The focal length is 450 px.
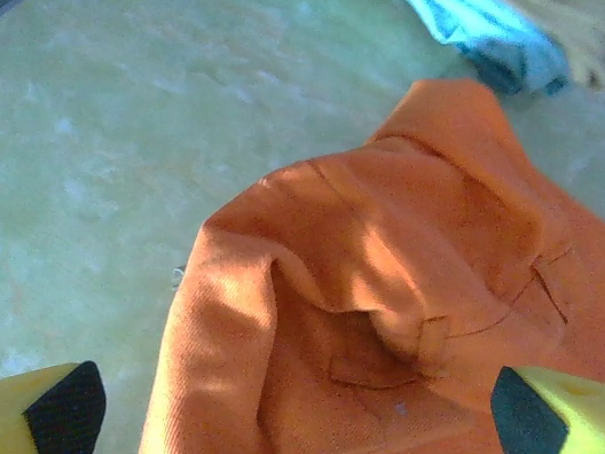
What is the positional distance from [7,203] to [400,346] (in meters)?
0.23

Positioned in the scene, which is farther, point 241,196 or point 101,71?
point 101,71

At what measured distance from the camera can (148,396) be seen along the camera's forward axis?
0.25 metres

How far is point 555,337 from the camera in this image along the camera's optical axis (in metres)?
0.30

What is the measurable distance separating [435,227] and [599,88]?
6.60 inches

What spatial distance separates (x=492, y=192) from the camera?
0.29 metres

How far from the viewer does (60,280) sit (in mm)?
247

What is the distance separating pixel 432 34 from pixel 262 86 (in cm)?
16.2

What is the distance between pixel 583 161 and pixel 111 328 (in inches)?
15.70

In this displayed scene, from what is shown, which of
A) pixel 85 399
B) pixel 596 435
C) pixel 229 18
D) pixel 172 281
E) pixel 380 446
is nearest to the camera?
pixel 596 435

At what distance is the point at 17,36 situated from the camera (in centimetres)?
27.1

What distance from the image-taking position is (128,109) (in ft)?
0.92

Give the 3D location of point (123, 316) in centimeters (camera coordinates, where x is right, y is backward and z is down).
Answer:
(-10.1, -25.3, 5.1)

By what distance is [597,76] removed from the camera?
12.23 inches

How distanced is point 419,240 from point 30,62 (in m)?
0.26

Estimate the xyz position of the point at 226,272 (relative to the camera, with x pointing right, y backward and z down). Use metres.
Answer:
(-0.034, -0.202, 0.020)

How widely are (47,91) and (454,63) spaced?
0.31 meters

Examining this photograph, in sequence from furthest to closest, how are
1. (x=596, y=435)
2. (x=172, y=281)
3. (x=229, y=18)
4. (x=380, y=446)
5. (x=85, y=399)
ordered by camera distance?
(x=229, y=18)
(x=172, y=281)
(x=380, y=446)
(x=85, y=399)
(x=596, y=435)

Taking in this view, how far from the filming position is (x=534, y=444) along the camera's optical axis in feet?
0.28

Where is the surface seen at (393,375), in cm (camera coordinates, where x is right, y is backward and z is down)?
(5.0, -25.1, 8.2)

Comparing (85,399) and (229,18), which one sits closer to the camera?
(85,399)

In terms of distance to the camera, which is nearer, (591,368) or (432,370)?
(432,370)

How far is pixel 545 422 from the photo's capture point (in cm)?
8.4
